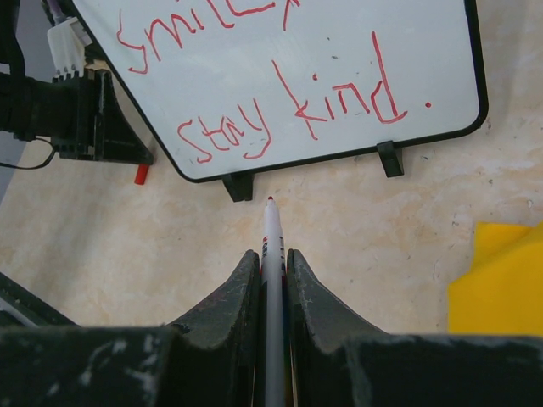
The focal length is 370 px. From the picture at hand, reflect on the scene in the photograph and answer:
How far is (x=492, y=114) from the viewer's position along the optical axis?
0.922 ft

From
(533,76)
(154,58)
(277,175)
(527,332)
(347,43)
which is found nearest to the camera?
(527,332)

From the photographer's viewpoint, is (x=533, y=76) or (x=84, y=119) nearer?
(x=533, y=76)

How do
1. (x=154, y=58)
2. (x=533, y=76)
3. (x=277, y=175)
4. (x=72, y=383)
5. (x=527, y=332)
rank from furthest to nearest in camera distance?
(x=277, y=175) > (x=154, y=58) > (x=533, y=76) > (x=527, y=332) > (x=72, y=383)

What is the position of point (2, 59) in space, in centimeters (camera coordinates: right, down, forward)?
(-24.2, -12.9, 33.7)

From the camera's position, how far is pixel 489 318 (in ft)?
0.633

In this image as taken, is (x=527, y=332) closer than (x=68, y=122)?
Yes

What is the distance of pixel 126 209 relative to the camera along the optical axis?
486 millimetres

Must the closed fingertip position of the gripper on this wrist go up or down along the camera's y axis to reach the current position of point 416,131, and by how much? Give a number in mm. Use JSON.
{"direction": "up", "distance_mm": 75}

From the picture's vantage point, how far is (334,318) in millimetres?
82

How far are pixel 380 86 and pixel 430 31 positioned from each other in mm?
47

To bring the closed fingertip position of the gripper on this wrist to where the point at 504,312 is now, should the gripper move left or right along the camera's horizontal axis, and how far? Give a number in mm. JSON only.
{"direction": "right", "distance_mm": 122}

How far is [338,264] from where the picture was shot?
0.314m

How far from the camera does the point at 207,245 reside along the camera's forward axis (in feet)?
1.299

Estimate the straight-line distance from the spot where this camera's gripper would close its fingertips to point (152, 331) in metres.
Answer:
0.115

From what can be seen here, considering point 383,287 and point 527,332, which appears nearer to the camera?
point 527,332

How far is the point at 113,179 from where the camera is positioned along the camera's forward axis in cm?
52.0

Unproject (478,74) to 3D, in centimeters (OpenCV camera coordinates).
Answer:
(13.2, -8.3, 22.8)

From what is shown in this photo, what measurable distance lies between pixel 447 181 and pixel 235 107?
0.611 feet

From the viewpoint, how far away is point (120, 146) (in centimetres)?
43.3

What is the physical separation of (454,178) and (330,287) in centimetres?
13.4

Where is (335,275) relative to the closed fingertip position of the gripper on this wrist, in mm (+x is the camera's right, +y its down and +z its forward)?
(53, 40, 163)

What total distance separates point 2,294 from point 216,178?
457 mm

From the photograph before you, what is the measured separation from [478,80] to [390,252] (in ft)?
0.457

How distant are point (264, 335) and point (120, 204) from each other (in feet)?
1.455

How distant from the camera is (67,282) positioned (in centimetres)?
50.8

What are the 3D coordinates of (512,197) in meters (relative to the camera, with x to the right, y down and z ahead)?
(0.175, -0.004, 0.258)
